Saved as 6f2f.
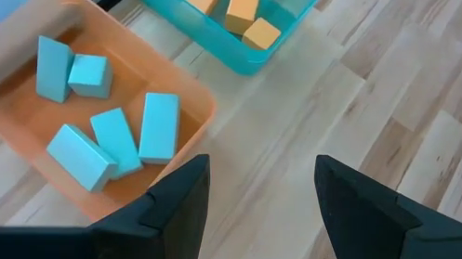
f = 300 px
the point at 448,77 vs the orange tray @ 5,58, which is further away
the point at 448,77
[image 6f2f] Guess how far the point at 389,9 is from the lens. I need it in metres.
0.371 m
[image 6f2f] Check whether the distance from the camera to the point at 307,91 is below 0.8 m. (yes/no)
yes
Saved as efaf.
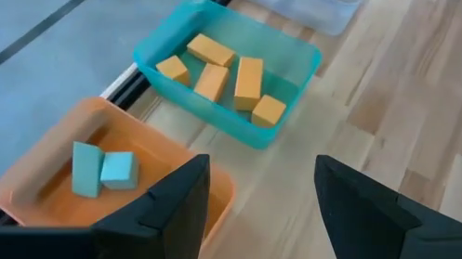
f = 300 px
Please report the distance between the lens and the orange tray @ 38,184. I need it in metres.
0.307 m
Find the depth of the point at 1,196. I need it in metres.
0.271 m
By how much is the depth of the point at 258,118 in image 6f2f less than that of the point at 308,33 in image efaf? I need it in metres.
0.119 m
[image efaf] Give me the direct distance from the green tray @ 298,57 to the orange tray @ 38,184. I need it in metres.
0.314 m
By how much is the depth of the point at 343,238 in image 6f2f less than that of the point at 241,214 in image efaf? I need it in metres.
0.229 m
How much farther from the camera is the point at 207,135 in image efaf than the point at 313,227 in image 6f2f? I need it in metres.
0.073 m
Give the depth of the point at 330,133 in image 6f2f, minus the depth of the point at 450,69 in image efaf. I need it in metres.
-0.082 m
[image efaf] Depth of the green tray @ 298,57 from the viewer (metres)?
0.362 m
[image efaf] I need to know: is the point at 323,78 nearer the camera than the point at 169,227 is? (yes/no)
no
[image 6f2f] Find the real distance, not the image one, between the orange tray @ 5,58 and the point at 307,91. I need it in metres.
0.291 m
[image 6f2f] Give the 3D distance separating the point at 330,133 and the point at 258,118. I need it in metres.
0.078 m
